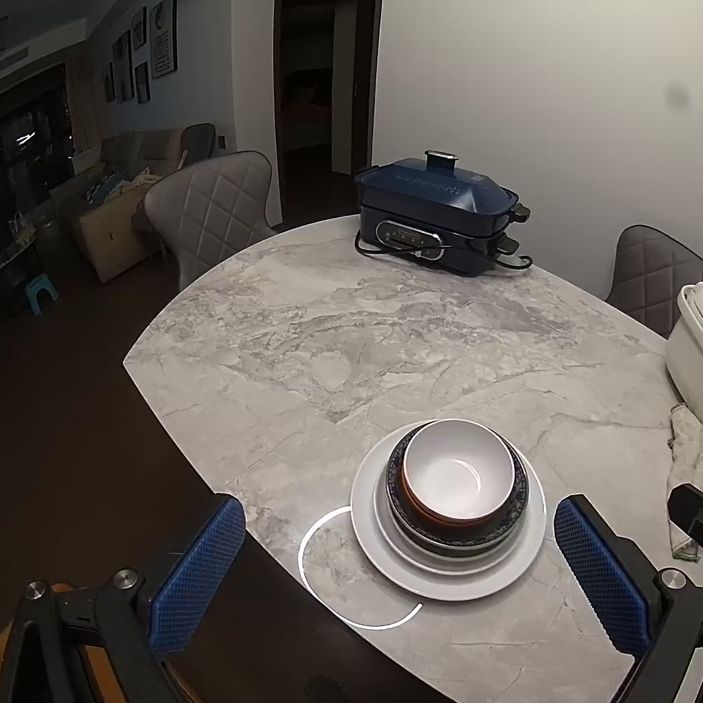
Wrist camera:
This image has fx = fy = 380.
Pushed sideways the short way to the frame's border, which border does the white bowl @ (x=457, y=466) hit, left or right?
right
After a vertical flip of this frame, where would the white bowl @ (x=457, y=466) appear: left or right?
right
